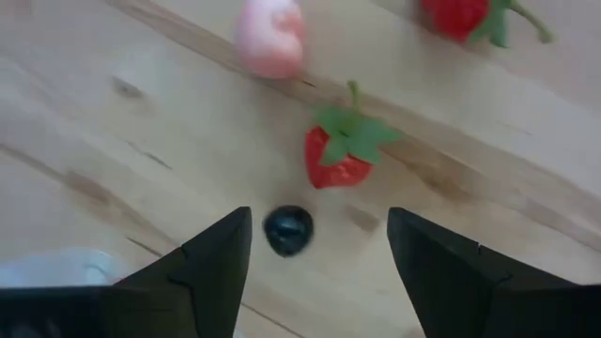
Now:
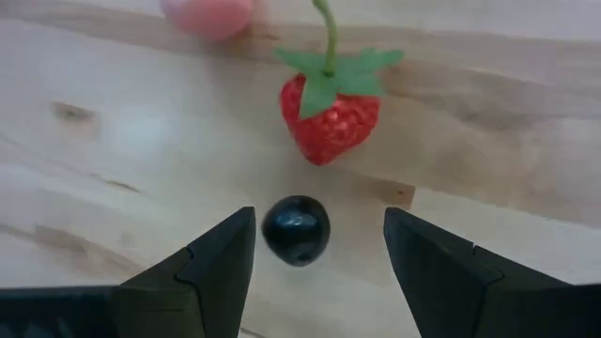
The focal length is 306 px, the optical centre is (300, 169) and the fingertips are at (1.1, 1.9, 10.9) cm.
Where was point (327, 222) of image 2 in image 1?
[312, 230]
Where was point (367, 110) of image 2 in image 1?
[365, 170]
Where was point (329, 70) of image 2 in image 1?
[346, 133]
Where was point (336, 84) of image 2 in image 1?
[349, 145]
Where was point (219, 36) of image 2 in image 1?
[271, 76]
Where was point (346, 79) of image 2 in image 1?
[356, 144]
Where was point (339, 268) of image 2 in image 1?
[316, 264]
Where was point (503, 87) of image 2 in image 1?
[461, 171]
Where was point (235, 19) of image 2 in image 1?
[286, 69]
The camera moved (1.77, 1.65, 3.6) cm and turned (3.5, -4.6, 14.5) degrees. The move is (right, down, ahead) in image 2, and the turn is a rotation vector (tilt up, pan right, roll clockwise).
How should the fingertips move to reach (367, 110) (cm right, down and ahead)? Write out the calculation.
Same point in image 1: (365, 170)
Lens distortion: small
Without the rotation = (365, 170) rotated by (-3.5, 4.6, -14.5) degrees = (391, 169)
Parallax in y = 169 - 110 = 59 px
Pixels from centre = 169 - 169 = 0 px
Depth = (focal length * move down - pixels from centre * move ahead) / parallax = (306 * 1.65 - 0 * 3.6) / 59 = (504.9 - 0) / 59 = 504.9 / 59 = 8.6 cm
Right of the camera = (x - centre x) * depth / focal length = (367 - 300) * 8.6 / 306 = 1.9 cm
Down from the camera = (y - centre y) * depth / focal length = (110 - 169) * 8.6 / 306 = -1.7 cm
From the fingertips = (right, down, depth) - fingertips = (1.9, -1.7, 8.6) - (1.1, 1.9, 10.9) = (0.8, -3.6, -2.3) cm
Between the fingers? no
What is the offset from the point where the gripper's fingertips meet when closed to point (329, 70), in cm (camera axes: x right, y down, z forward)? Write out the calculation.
Same point in image 1: (346, 133)
Lens distortion: small
Without the rotation = (346, 133) rotated by (-3.5, 4.6, -14.5) degrees = (363, 138)
Parallax in y = 138 - 70 = 68 px
Pixels from centre = 138 - 169 = -31 px
Depth = (focal length * move down - pixels from centre * move ahead) / parallax = (306 * 1.65 - (-31) * 3.6) / 68 = (504.9 - (-111.6)) / 68 = 616.5 / 68 = 9.1 cm
Right of the camera = (x - centre x) * depth / focal length = (329 - 300) * 9.1 / 306 = 0.9 cm
Down from the camera = (y - centre y) * depth / focal length = (70 - 169) * 9.1 / 306 = -2.9 cm
From the fingertips = (right, down, depth) - fingertips = (0.9, -2.9, 9.1) - (1.1, 1.9, 10.9) = (-0.2, -4.8, -1.8) cm
Between the fingers? no
